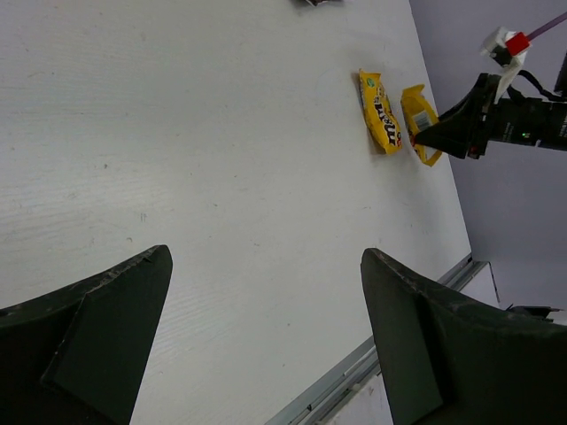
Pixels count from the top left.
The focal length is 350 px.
fingertips to the chip bag @ (383,124) - 40.6 cm
